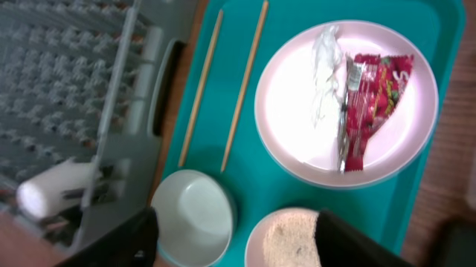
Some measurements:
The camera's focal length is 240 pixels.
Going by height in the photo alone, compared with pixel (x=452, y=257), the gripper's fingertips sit higher.
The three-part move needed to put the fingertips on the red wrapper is 147 mm right, 13 mm up and 181 mm forward.
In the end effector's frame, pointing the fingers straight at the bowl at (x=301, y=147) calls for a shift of 79 mm right and 68 mm down.
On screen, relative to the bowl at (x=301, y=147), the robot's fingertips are lower.
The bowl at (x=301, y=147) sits 216 mm from the gripper's fingertips.
